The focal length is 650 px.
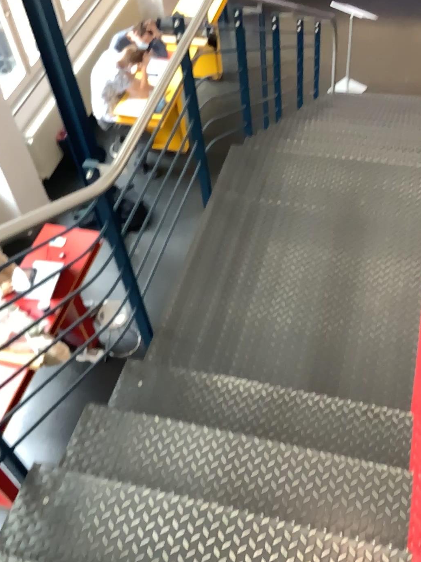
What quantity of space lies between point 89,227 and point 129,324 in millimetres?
508

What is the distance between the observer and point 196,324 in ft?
9.36

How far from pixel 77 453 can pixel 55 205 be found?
0.83 m

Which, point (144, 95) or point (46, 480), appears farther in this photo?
point (144, 95)

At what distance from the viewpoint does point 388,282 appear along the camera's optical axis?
9.56 ft

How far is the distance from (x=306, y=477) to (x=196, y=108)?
1.88 meters

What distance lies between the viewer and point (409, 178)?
3.36m

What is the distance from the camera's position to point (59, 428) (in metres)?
2.24

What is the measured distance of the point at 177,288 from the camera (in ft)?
9.88

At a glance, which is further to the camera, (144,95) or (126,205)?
(126,205)

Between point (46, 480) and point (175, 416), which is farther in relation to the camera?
point (175, 416)

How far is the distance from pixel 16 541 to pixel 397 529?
1065 millimetres

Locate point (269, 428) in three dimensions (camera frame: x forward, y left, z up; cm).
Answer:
(232, -21, -52)

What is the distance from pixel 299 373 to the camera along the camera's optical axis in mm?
2653

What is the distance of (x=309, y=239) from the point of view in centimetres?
312

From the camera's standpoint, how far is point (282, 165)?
3472mm

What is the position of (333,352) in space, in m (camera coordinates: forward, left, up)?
(2.71, -0.51, -0.30)

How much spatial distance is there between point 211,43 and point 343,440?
2183mm

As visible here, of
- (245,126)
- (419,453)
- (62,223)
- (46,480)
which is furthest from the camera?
(245,126)

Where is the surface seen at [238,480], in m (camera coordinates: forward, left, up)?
(2.06, -0.09, -0.62)

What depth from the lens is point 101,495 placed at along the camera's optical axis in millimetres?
1931

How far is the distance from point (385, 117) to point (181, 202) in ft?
6.17

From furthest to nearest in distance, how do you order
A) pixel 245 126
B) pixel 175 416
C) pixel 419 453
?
pixel 245 126
pixel 175 416
pixel 419 453
